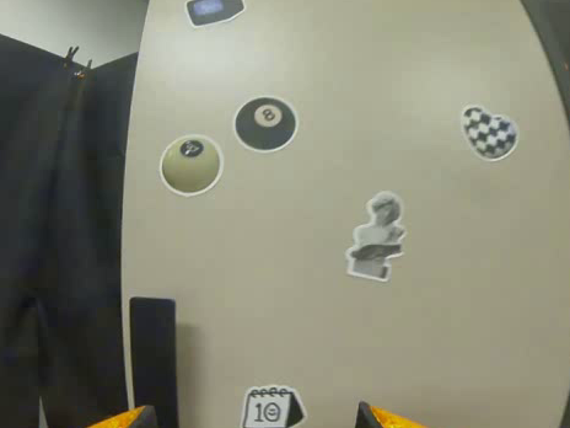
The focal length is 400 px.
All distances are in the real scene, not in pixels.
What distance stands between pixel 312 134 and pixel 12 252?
86.4cm

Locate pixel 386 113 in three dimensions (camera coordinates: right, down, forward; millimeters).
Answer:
(72, -83, 274)

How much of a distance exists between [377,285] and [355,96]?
0.504 feet

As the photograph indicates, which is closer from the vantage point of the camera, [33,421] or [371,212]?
[371,212]

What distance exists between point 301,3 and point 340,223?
220 mm

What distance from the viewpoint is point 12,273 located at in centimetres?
79.0

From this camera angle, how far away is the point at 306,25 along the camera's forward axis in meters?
0.297

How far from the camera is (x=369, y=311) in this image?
0.250m

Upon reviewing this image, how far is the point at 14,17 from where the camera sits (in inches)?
47.61

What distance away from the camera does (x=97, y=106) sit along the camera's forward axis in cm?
99.7

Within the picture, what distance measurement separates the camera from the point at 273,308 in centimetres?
25.6

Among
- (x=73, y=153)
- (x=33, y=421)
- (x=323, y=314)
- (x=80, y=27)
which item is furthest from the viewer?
(x=80, y=27)

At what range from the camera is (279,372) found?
24.7 cm

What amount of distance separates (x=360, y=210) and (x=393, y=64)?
13.5 centimetres

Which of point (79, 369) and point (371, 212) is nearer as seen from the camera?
point (371, 212)

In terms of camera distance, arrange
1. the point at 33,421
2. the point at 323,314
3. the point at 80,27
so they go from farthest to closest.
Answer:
the point at 80,27
the point at 33,421
the point at 323,314

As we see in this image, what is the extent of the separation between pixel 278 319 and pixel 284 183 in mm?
103

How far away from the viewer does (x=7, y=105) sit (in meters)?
0.843

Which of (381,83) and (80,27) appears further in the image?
(80,27)

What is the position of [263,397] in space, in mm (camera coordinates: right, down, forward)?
(-14, 141, 244)

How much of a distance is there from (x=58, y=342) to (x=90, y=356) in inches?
3.73

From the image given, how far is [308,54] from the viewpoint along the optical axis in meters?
0.290

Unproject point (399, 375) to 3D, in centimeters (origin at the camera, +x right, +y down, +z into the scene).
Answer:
(7.8, 12.0, 23.9)
